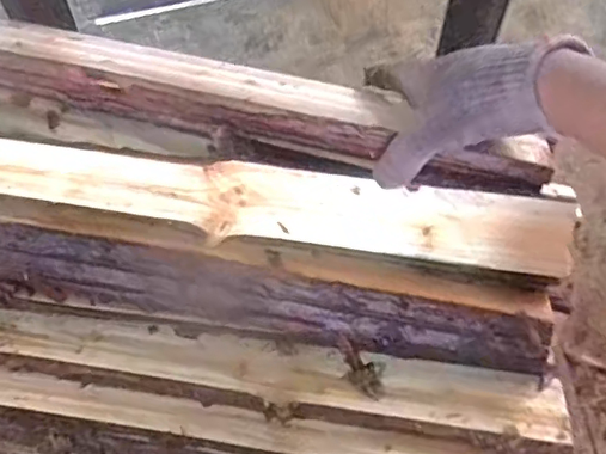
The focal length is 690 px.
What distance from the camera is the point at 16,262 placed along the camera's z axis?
1.767 feet

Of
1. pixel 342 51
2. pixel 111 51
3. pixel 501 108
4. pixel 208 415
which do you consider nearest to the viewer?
pixel 501 108

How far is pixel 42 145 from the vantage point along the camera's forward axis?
0.553 meters

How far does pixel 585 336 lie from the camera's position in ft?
4.708

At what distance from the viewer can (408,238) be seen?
0.515m

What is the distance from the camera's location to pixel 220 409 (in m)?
0.497

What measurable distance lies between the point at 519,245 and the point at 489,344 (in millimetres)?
77

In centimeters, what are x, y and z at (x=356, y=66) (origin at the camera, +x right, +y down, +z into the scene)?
(13.8, -41.4, 177.7)

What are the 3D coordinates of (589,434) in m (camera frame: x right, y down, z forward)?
(0.534, 0.387, 1.299)

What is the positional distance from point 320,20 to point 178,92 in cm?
142.9

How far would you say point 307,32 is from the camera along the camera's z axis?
1839 millimetres

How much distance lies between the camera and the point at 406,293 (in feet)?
1.663

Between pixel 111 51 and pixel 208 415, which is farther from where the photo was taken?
pixel 111 51

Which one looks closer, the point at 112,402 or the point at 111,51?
the point at 112,402

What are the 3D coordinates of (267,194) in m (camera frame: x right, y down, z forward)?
(-0.028, -0.025, 0.527)

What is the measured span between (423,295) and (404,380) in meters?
0.066

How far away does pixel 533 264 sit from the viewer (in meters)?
0.513

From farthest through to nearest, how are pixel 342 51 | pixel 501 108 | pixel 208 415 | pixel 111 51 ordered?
pixel 342 51 > pixel 111 51 > pixel 208 415 > pixel 501 108

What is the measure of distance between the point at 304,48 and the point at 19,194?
4.439 feet

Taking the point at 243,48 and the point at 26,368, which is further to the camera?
the point at 243,48

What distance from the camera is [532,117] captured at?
0.439 metres

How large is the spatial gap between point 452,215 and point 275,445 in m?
0.208

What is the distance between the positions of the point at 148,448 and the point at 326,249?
7.70 inches
